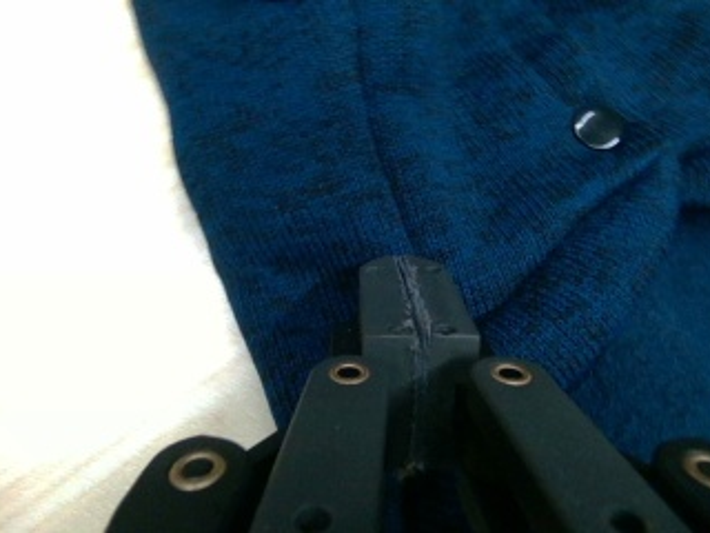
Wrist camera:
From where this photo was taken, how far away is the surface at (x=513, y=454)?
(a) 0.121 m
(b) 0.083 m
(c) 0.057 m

c

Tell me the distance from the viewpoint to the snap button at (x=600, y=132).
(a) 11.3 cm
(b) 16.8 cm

a

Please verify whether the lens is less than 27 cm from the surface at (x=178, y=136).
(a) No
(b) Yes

b

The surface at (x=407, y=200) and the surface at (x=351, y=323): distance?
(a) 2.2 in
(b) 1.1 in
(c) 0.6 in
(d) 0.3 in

b

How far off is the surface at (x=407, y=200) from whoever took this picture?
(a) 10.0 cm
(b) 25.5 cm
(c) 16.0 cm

a

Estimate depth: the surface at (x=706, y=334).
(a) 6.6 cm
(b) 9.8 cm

b

